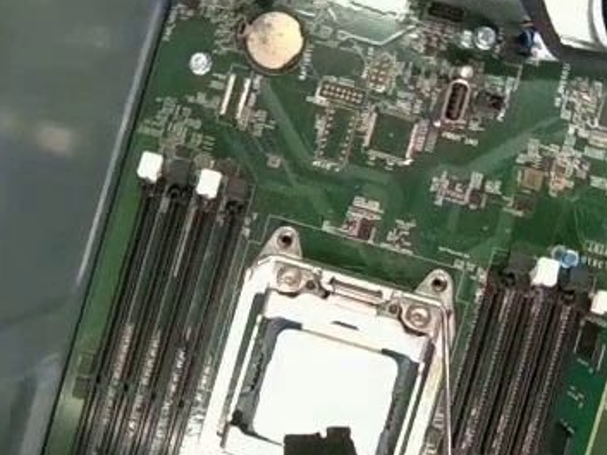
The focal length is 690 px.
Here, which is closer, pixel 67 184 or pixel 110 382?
pixel 67 184

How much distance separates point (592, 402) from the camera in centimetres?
21.5

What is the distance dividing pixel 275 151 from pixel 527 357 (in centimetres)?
11.2

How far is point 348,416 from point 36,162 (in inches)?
5.21

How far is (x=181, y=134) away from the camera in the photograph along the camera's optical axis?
24.1cm

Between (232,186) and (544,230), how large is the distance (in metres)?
0.11

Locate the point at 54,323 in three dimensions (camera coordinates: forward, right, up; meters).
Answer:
(0.222, -0.081, -0.031)

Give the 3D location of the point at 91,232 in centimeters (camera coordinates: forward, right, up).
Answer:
(23.4, -7.3, -0.2)

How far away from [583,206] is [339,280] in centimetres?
9.0

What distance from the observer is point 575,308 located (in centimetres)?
23.5

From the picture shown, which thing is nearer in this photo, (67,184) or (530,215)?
(67,184)

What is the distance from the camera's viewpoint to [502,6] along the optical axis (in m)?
0.25

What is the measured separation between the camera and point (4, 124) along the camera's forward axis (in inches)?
5.80

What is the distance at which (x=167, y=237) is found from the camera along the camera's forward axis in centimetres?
23.9

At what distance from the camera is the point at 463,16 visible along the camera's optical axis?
0.769 feet

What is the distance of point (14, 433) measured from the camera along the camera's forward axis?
0.22 metres

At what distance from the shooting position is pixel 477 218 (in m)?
0.24

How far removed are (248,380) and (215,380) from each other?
0.01 m

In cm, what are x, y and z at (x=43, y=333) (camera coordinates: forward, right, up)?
(21.5, -8.2, -3.4)

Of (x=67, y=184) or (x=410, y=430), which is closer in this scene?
(x=67, y=184)

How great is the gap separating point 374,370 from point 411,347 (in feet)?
0.05
